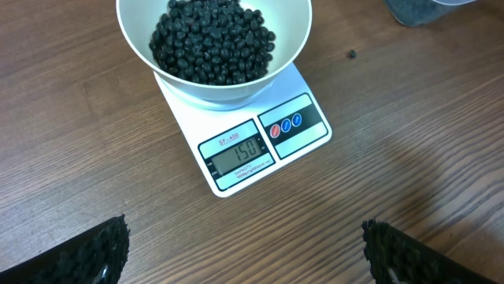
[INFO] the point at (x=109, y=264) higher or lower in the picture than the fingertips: lower
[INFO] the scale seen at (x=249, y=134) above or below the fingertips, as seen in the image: above
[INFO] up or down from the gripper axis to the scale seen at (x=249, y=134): down
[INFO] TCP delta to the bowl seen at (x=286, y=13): 3.5 centimeters right, then 7.7 centimeters up, then 22.7 centimeters forward
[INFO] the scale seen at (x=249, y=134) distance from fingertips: 18.7 centimeters
